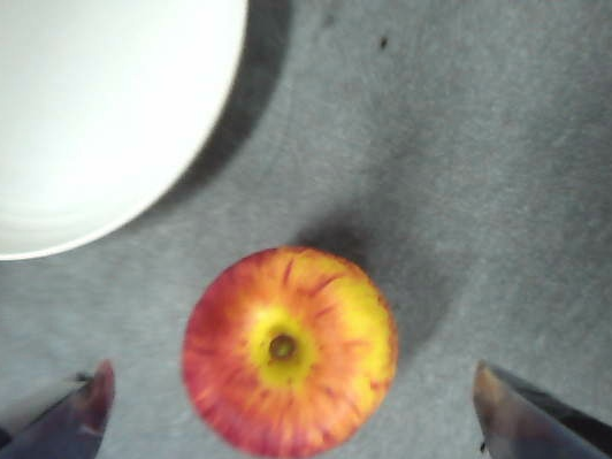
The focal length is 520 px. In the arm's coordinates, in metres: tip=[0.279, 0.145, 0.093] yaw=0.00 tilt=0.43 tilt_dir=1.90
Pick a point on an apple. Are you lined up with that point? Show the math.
Apple: at (288, 351)
Going straight down, the gripper lands at: (305, 364)
Offset right in the image ≈ -0.006 m
Offset up in the image ≈ 0.003 m
Image right, in the arm's axes = (cos(yaw), sin(yaw)) = (cos(0.00), sin(0.00)) = (1.000, 0.000)
Image up, in the arm's axes = (-sin(yaw), cos(yaw)) = (0.000, 1.000)
Move = offset right · image right + offset up · image up = -0.006 · (1.000, 0.000) + 0.003 · (0.000, 1.000) = (-0.006, 0.003) m
Target = tip + move = (0.279, 0.145) + (-0.006, 0.003) = (0.273, 0.148) m
Length of the move = √((-0.006)² + 0.003²) = 0.007 m
Lined up (within 0.02 m)? 0.007 < 0.02, so yes
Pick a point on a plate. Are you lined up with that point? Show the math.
Plate: at (68, 116)
Going straight down, the gripper lands at: (305, 364)
Offset right in the image ≈ -0.114 m
Offset up in the image ≈ 0.097 m
Image right, in the arm's axes = (cos(yaw), sin(yaw)) = (cos(0.00), sin(0.00)) = (1.000, 0.000)
Image up, in the arm's axes = (-sin(yaw), cos(yaw)) = (0.000, 1.000)
Move = offset right · image right + offset up · image up = -0.114 · (1.000, 0.000) + 0.097 · (0.000, 1.000) = (-0.114, 0.097) m
Target = tip + move = (0.279, 0.145) + (-0.114, 0.097) = (0.165, 0.242) m
Length of the move = √((-0.114)² + 0.097²) = 0.150 m
Lined up (within 0.02 m)? 0.150 ≥ 0.02, so no
